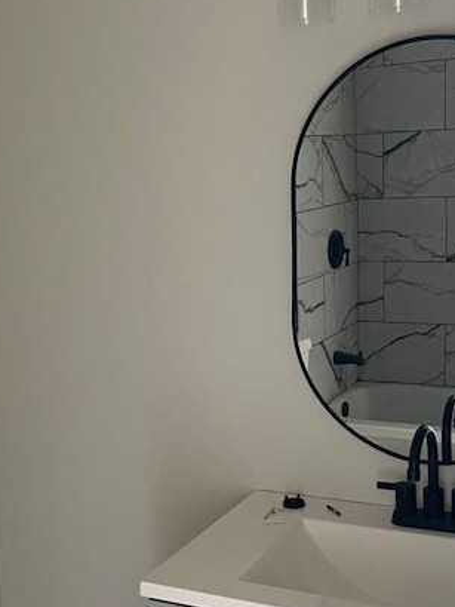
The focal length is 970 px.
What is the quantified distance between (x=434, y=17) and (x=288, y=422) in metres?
0.87

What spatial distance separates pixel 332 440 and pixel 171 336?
441 mm

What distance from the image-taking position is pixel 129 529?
2.34 meters

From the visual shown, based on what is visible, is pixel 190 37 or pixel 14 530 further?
pixel 14 530

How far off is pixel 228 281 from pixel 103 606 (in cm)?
92

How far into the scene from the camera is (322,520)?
1.95 m

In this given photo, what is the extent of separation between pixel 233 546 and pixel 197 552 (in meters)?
0.07

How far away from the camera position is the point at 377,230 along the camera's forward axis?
1968 mm

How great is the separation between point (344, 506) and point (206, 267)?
0.59m

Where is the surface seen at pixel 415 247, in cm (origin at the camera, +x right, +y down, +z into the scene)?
(37, -11, 193)

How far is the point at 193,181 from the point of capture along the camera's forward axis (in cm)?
214

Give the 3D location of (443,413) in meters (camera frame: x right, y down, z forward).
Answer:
(0.42, 0.22, 1.92)

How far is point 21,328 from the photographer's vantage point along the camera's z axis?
242 centimetres

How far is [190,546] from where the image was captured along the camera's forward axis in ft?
6.18

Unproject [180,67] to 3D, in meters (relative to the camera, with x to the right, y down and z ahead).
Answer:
(-0.10, -0.51, 2.11)

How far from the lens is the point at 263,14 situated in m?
2.01

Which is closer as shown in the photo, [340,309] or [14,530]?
[340,309]

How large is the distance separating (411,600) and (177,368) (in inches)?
28.4

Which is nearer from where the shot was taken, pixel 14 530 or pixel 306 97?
pixel 306 97

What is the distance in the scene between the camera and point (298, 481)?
211 cm

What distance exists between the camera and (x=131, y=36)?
2158 mm
